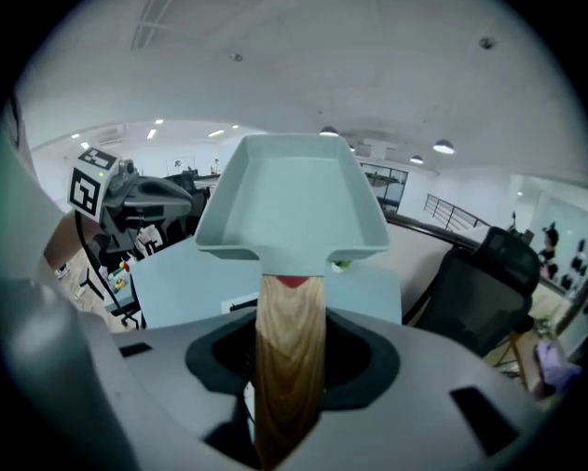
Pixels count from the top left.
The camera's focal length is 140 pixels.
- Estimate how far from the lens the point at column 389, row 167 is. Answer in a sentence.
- The camera sees the point at column 389, row 167 at a depth of 5.38 m.
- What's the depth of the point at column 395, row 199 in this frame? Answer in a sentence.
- The z-distance from the camera to the point at column 395, row 199 is 5.82 m.
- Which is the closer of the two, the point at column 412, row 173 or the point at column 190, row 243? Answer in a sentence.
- Of the point at column 412, row 173 and the point at column 190, row 243, nearest the camera position is the point at column 190, row 243.
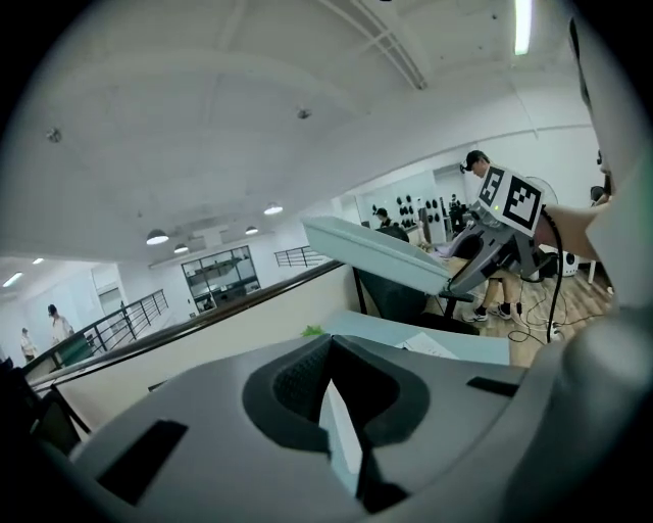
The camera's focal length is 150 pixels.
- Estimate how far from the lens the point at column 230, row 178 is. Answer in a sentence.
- The camera sees the point at column 230, row 178 at a depth of 3.51 m.
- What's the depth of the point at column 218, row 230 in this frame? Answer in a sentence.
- The z-distance from the camera to the point at column 218, row 230 is 5.46 m.
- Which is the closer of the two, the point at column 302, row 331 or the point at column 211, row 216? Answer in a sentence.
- Of the point at column 302, row 331 and the point at column 211, row 216, nearest the camera position is the point at column 302, row 331.
